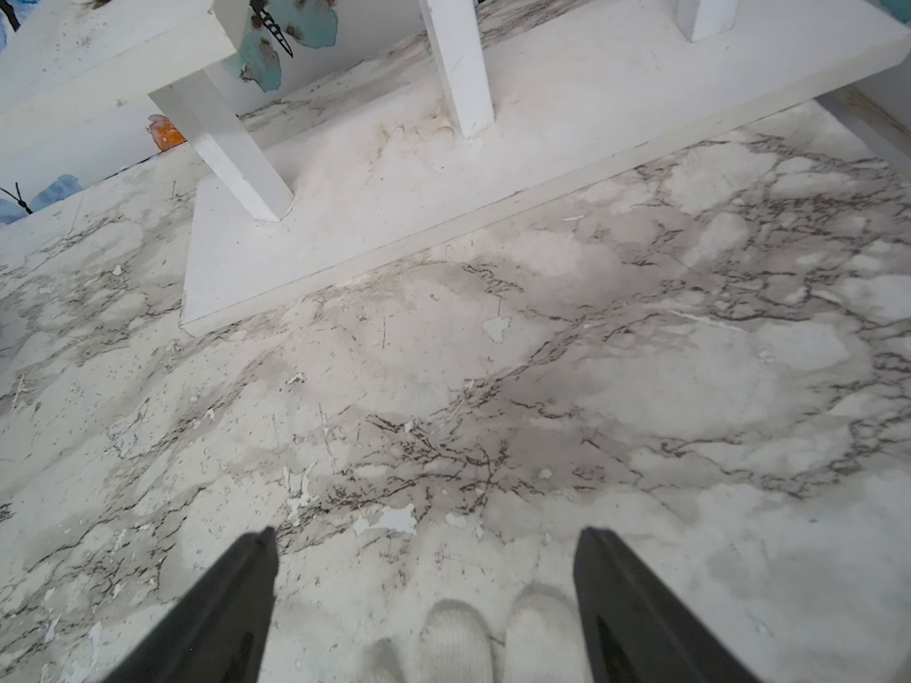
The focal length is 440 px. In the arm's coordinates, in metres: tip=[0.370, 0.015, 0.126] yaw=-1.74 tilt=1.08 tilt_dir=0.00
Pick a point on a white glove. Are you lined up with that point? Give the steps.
White glove: at (455, 641)
Where the gripper would land if lowered vertically: (495, 596)
Error right in the image ≈ -0.017 m
Error up in the image ≈ -0.015 m
Image right, in the arm's axes = (cos(yaw), sin(yaw)) = (cos(-1.74), sin(-1.74)) = (-0.168, -0.986)
Image up, in the arm's axes = (-sin(yaw), cos(yaw)) = (0.986, -0.168)
Move = error right · image right + error up · image up = -0.017 · (-0.168, -0.986) + (-0.015) · (0.986, -0.168) = (-0.012, 0.019) m
Goal = tip + move = (0.370, 0.015) + (-0.012, 0.019) = (0.358, 0.034) m
Length of the move = √((-0.012)² + 0.019²) = 0.022 m
Lined up (within 0.02 m)? 0.022 ≥ 0.02, so no
